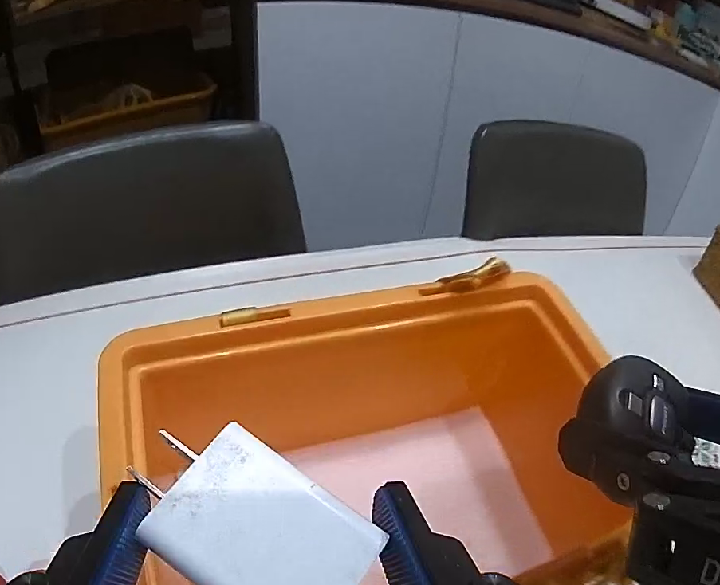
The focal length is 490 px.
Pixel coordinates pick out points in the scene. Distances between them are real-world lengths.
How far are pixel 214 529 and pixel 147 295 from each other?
431mm

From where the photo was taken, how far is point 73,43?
1.000m

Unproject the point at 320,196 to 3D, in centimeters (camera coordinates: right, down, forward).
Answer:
(-7.4, -19.5, 98.0)

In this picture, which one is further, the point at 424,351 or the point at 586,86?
the point at 586,86

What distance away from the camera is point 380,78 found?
2.837 feet

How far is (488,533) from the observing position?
1.057 ft

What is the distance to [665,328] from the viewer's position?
0.557 meters

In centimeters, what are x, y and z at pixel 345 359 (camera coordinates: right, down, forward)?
(-0.9, 4.1, 29.7)

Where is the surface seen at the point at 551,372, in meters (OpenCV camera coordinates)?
(0.133, 0.050, 0.316)

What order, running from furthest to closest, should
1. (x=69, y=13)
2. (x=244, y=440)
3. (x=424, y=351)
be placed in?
(x=69, y=13) > (x=424, y=351) > (x=244, y=440)

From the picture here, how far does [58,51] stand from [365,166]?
0.800 meters

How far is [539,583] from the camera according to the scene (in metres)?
0.173

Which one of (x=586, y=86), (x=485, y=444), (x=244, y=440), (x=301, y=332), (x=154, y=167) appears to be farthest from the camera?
(x=586, y=86)

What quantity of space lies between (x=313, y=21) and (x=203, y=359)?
27.53 inches

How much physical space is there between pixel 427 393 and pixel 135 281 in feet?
1.074

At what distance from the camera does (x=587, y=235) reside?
702 mm

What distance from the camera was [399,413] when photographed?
1.189 ft

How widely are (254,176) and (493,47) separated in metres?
0.651

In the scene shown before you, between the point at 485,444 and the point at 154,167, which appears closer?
the point at 485,444

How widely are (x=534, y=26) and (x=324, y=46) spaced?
1.573 feet

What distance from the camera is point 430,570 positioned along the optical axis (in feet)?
0.255

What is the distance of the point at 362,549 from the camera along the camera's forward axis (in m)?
0.095

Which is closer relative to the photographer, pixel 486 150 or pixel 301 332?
pixel 301 332
